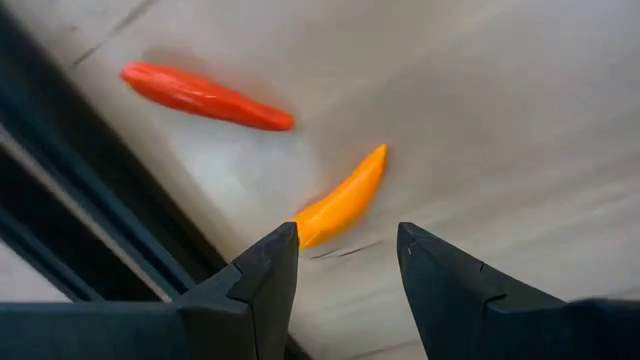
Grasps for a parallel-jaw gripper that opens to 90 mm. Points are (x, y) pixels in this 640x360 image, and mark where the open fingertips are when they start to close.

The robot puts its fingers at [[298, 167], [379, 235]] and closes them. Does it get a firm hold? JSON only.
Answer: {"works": true}

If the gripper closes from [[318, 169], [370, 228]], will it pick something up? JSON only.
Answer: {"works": true}

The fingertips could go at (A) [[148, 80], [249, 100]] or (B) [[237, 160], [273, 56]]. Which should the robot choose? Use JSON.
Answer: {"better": "B", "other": "too_narrow"}

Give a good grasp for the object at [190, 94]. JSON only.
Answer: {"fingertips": [[208, 141], [223, 49]]}

